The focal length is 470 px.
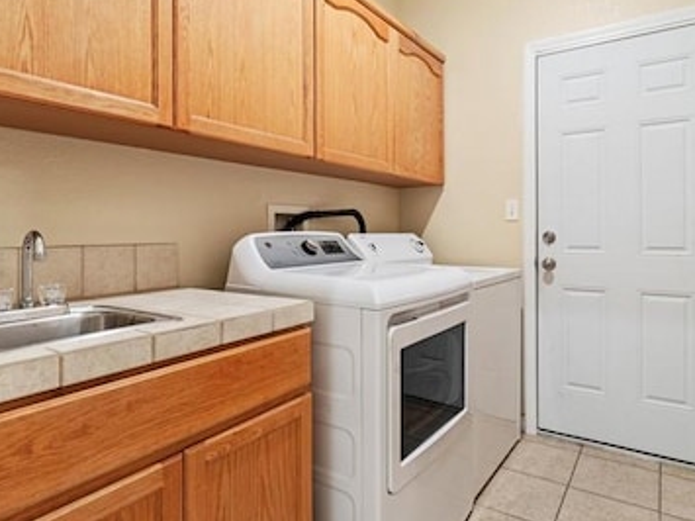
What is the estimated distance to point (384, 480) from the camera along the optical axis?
1325 millimetres

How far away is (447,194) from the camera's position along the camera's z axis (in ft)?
9.05

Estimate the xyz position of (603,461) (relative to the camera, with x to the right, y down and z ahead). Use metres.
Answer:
(1.22, 0.94, 2.21)

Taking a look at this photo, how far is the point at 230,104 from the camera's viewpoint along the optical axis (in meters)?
1.42

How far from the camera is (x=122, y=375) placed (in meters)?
0.92

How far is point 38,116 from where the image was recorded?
3.85 ft

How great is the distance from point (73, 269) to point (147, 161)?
1.40 feet

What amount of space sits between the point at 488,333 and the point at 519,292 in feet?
1.66

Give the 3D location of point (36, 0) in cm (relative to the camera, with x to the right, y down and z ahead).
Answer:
(-66, -56, 100)

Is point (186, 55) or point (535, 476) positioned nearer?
point (186, 55)

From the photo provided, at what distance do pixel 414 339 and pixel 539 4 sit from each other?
2.05 meters

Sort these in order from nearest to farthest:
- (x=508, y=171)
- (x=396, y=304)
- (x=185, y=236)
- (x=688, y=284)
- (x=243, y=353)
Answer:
(x=243, y=353)
(x=396, y=304)
(x=185, y=236)
(x=688, y=284)
(x=508, y=171)

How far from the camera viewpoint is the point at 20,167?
131 centimetres

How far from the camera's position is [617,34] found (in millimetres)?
2159

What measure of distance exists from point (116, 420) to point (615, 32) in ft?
8.43

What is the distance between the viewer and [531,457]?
2.28 metres

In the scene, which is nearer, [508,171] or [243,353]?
[243,353]

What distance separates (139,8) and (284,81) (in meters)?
0.52

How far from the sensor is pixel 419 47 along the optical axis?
7.99ft

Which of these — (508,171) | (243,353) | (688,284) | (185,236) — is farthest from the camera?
(508,171)

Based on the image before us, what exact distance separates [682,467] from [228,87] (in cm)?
250

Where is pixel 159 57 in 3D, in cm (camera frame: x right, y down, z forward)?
(-49, -53, 122)

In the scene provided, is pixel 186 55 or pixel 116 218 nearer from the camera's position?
pixel 186 55
